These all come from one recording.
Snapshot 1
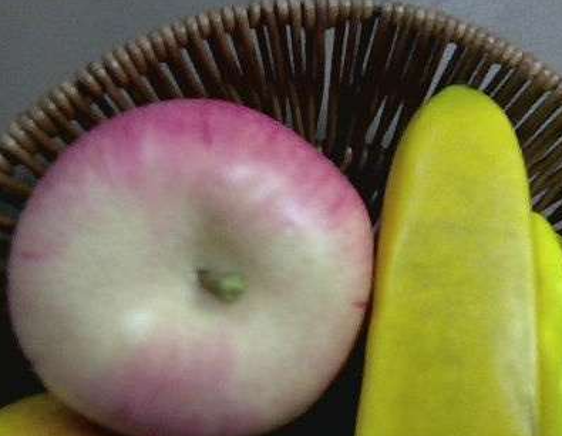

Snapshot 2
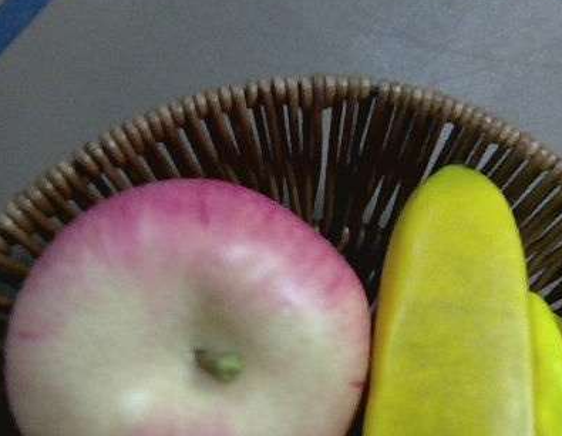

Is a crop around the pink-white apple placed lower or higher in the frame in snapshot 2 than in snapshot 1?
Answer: lower
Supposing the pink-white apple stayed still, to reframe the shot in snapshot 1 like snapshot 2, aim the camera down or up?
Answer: up
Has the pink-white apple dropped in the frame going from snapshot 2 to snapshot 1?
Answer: no
